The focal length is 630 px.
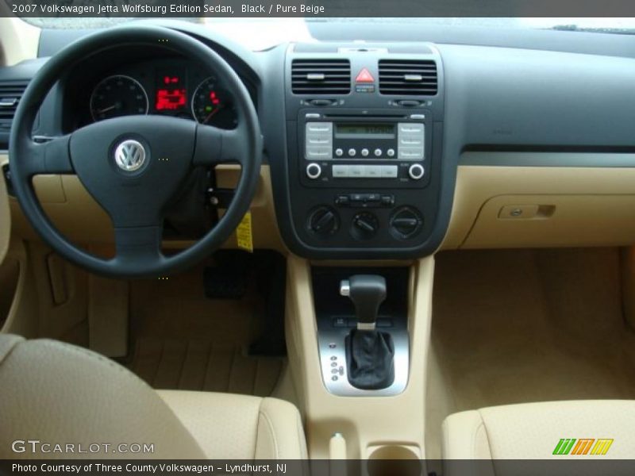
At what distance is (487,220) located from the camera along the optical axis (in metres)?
1.52

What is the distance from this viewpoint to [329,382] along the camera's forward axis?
1.35 m

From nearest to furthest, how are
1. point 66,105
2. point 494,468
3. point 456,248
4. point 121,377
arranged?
point 121,377, point 494,468, point 66,105, point 456,248

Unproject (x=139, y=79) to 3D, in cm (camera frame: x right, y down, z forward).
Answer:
(-38, -34, 133)

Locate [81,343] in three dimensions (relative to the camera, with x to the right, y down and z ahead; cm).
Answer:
(-71, 32, 189)

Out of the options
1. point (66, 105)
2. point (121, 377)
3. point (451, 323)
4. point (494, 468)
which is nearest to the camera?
point (121, 377)

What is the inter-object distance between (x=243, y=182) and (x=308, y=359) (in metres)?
0.47

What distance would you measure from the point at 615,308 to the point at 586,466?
1028 millimetres

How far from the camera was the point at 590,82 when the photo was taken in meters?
1.39

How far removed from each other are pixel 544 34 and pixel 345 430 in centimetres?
109

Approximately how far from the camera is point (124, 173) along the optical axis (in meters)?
1.11

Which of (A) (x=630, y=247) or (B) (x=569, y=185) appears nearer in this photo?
(B) (x=569, y=185)

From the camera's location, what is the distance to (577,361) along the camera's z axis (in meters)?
1.87

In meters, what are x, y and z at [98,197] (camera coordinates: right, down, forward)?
(-0.40, -0.07, 1.13)

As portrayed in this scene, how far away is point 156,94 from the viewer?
4.38ft

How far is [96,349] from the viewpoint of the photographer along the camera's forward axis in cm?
188

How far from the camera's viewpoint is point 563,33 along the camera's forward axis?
5.23ft

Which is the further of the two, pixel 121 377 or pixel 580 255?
pixel 580 255

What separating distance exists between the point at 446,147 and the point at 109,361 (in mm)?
837

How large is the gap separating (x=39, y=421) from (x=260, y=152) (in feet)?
1.94

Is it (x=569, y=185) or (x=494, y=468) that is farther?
(x=569, y=185)

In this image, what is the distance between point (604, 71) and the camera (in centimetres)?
142

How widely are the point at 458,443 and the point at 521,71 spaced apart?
0.81 m
